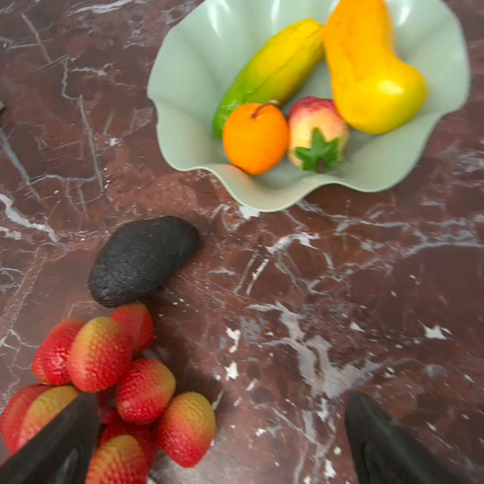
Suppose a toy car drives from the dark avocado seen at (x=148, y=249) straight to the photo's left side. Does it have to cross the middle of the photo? no
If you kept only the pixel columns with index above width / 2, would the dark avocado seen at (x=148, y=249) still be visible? no
